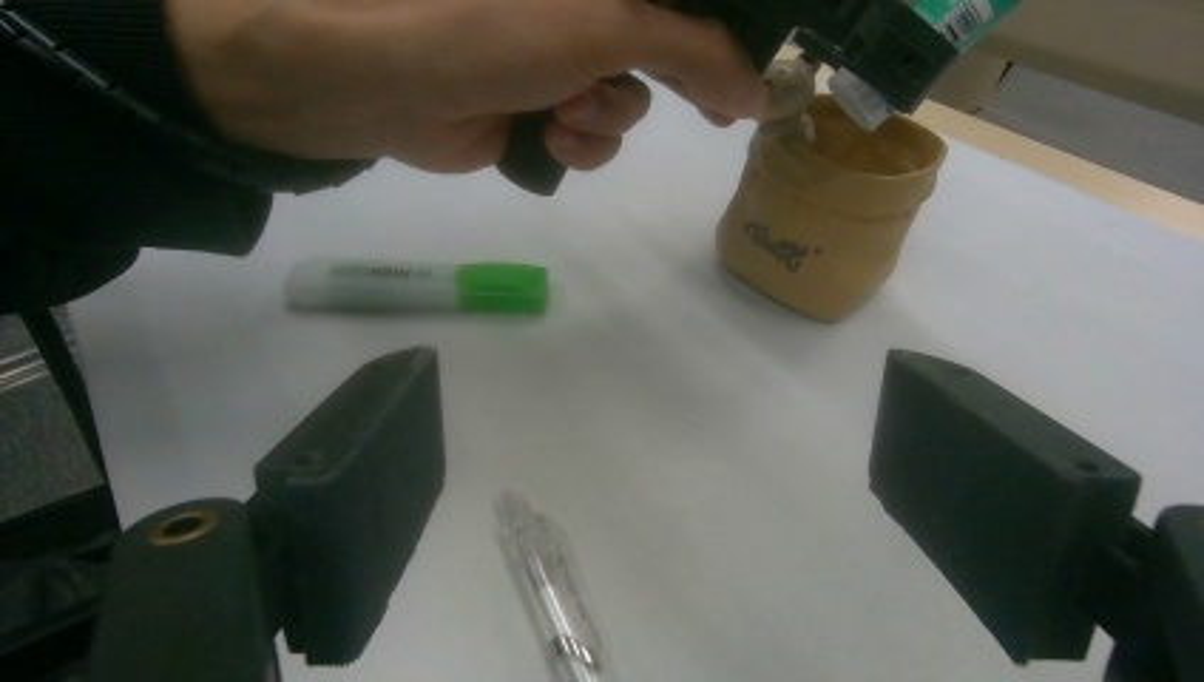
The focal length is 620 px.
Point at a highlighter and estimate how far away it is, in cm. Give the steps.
Position in the image: (333, 282)
Edges: (285, 282), (546, 289)
Span in pixels = sqrt((546 - 285)^2 + (289 - 282)^2) = 261 px
Real span ≈ 12.0 cm
Distance from the camera = focal length * real span / span in pixels = 620 * 12.0 / 261 = 28.5 cm
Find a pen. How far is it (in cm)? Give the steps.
Position in the image: (532, 535)
Edges: (522, 598), (575, 577)
Span in pixels = sqrt((575 - 522)^2 + (598 - 577)^2) = 57 px
Real span ≈ 1.8 cm
Distance from the camera = focal length * real span / span in pixels = 620 * 1.8 / 57 = 19.6 cm
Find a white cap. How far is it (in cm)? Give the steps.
Position in the image: (864, 103)
Edges: (834, 73), (883, 122)
Span in pixels = sqrt((883 - 834)^2 + (122 - 73)^2) = 69 px
Real span ≈ 2.5 cm
Distance from the camera = focal length * real span / span in pixels = 620 * 2.5 / 69 = 22.5 cm
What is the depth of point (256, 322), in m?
0.278
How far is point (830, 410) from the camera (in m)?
0.251
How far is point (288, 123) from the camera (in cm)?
17.4
